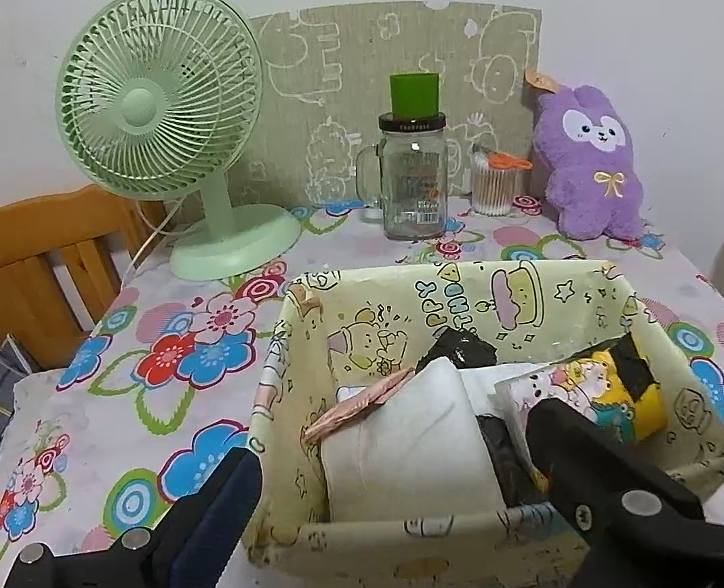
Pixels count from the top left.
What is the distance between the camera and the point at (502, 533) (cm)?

10.6 centimetres

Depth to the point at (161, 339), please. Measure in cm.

37.6 centimetres

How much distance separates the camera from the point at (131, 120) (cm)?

30.8 centimetres

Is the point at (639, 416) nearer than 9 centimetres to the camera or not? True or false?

False

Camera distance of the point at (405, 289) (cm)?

23.5 centimetres

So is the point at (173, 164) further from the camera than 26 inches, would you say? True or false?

False

